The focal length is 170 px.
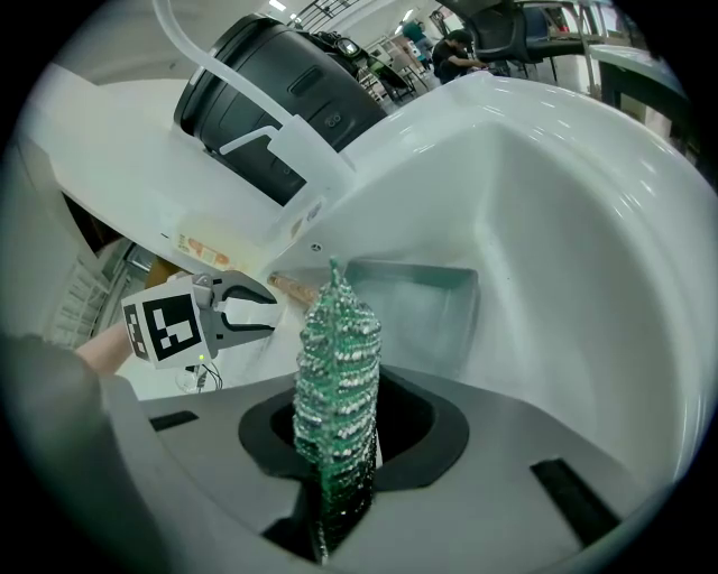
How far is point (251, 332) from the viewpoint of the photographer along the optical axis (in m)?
0.219

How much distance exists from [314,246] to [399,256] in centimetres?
14.4

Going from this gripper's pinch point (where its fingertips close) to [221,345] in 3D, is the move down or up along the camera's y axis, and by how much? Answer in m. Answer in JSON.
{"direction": "down", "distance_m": 0.026}

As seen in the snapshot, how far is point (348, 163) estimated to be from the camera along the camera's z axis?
8.29 inches

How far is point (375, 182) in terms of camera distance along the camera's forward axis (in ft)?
0.575

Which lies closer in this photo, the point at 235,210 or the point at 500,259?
the point at 500,259

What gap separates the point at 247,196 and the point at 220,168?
0.146 metres

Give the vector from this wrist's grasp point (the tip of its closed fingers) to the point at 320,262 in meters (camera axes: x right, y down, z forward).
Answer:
(-0.065, -0.093, 0.205)

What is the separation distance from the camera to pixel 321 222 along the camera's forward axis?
0.232m

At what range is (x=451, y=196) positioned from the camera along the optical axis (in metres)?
0.174

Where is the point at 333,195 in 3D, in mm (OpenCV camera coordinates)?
(-33, -117, 208)

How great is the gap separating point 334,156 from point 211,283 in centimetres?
21.7

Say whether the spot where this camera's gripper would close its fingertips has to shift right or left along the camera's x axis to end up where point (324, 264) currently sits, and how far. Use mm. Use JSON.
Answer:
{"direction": "left", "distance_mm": 57}

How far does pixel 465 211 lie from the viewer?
18.6 cm

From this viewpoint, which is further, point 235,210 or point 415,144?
point 235,210

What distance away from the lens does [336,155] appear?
18.1cm

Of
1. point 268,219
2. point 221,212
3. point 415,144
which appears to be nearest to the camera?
point 415,144

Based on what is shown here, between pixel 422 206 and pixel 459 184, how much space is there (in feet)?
0.168

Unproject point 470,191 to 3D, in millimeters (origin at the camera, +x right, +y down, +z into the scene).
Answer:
(131, -109, 162)

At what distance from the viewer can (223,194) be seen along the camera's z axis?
41.7 cm

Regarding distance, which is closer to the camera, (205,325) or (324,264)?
(205,325)

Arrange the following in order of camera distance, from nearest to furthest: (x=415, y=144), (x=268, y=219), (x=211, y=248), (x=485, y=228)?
(x=415, y=144)
(x=485, y=228)
(x=211, y=248)
(x=268, y=219)

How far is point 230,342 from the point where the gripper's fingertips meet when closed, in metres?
0.185

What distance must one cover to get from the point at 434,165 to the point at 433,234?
3.91 inches

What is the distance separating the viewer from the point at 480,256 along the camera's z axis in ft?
0.627

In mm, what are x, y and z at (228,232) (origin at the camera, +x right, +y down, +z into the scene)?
(-305, -121, 331)
